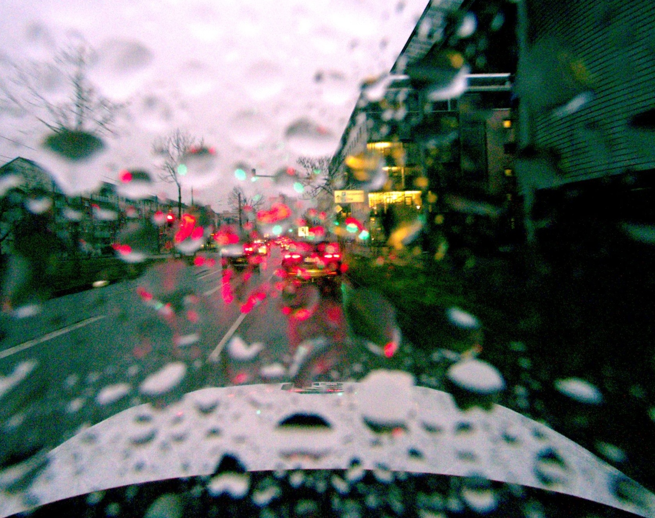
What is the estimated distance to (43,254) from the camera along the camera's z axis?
196 ft

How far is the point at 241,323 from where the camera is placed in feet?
23.0

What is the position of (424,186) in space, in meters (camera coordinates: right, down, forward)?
(8.97, -6.71, 35.63)

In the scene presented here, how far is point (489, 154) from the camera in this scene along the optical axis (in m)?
54.1

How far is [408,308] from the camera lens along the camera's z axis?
7.32m

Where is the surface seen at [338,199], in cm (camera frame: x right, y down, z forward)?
(65, -392, 2495)

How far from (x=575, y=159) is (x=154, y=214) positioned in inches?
2033

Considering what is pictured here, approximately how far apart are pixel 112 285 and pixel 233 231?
7467 millimetres

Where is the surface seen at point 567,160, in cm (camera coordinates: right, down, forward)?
(1216, -499, 1977)

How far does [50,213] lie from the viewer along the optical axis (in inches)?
2512

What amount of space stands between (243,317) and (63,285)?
25.7 ft

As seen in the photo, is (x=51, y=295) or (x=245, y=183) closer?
(x=51, y=295)

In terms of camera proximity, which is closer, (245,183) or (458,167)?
(458,167)

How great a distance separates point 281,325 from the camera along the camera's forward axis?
10.6 metres

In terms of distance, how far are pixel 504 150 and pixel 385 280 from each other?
167ft

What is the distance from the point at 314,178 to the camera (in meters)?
24.8

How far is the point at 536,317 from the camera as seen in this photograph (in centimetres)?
580

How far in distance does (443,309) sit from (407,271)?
6727 millimetres

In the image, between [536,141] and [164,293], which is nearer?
[164,293]

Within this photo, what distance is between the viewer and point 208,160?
1083 inches

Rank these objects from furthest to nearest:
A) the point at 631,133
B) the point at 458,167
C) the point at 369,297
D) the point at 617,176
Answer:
the point at 458,167 → the point at 617,176 → the point at 631,133 → the point at 369,297

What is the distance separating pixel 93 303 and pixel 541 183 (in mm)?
22971

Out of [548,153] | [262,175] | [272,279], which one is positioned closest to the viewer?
[272,279]
